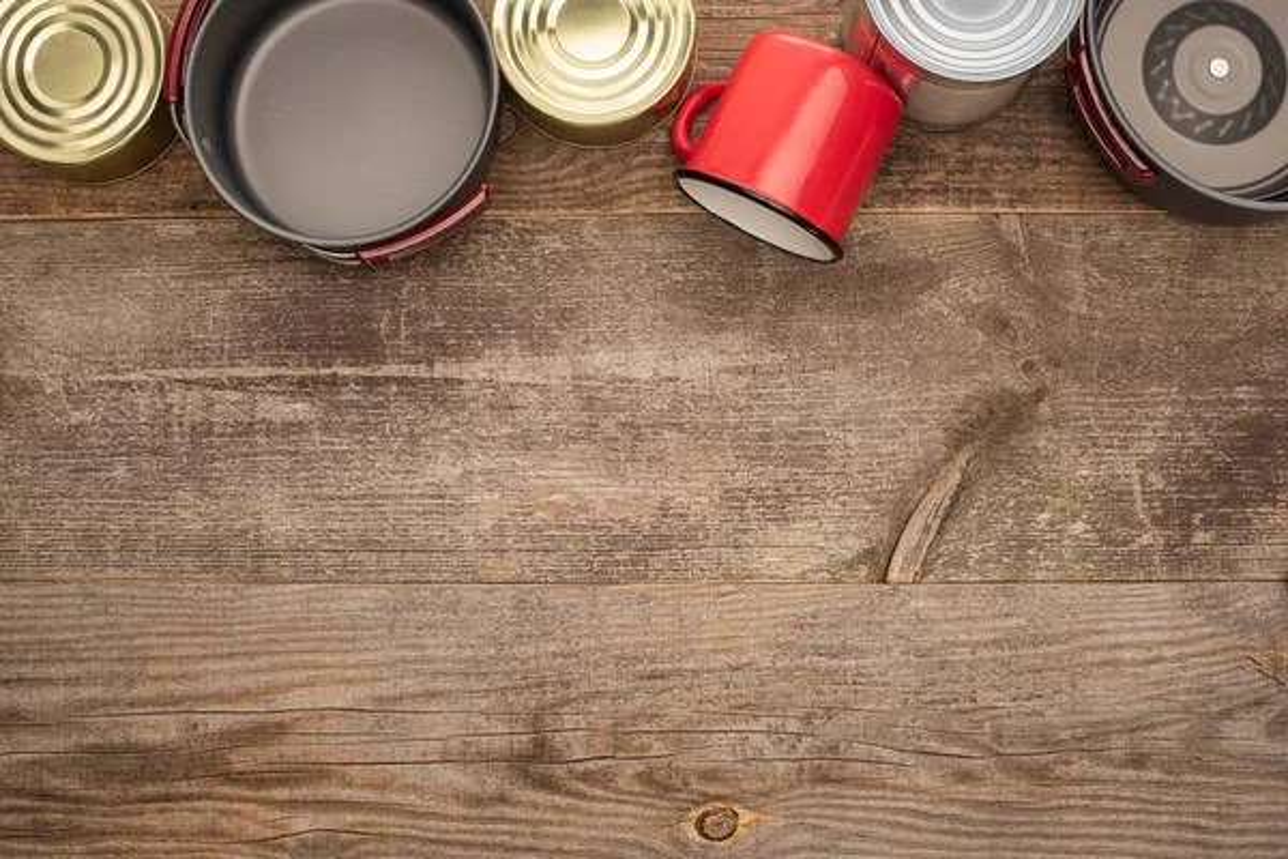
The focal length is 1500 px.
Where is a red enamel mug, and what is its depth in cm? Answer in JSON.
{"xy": [788, 142], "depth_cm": 62.9}
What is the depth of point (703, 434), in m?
0.70
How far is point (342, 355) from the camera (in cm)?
70.3
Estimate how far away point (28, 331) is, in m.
0.71
